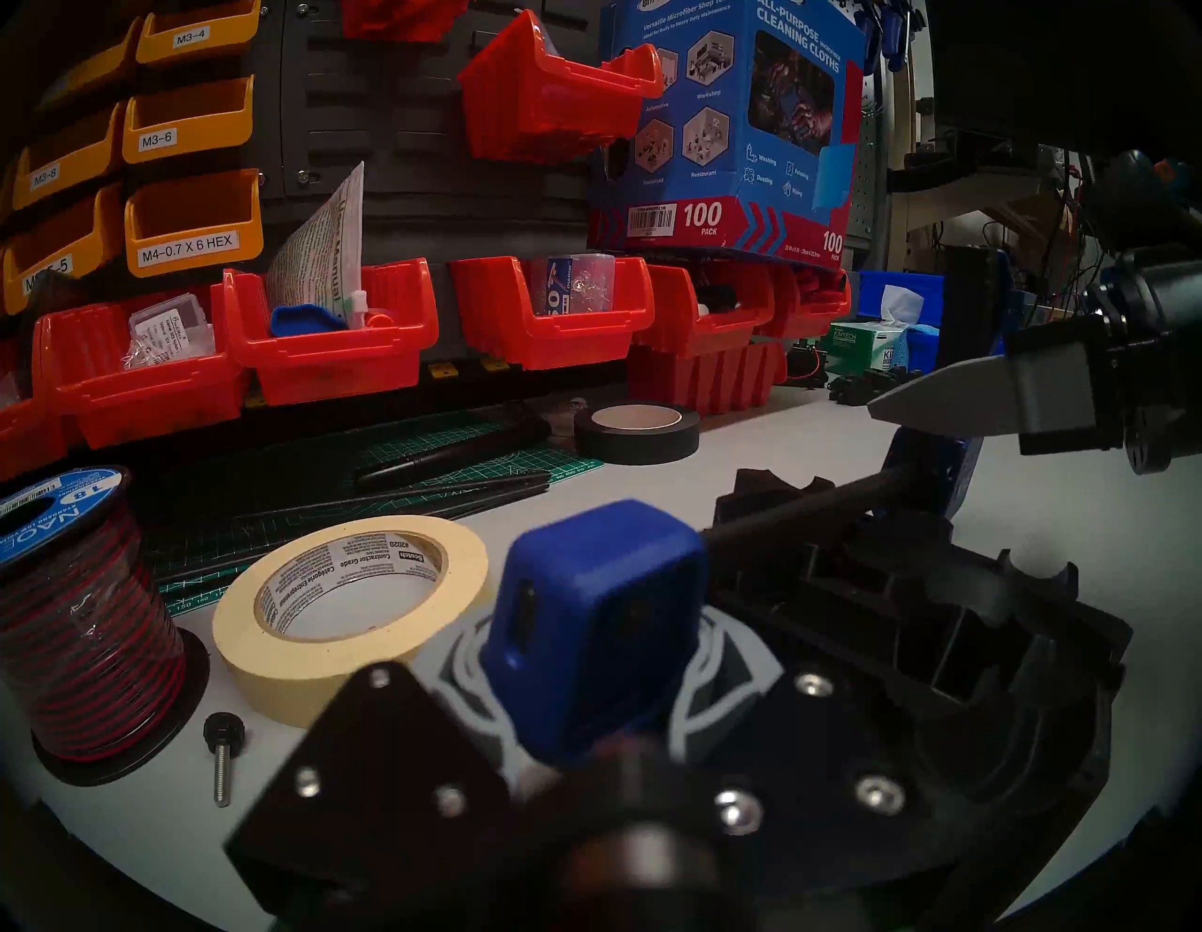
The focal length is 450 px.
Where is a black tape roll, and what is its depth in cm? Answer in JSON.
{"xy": [632, 431], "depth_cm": 35.8}
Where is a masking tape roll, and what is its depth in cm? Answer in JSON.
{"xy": [285, 674], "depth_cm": 13.3}
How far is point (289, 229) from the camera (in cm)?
32.9
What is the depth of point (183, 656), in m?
0.15
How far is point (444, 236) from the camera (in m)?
0.41
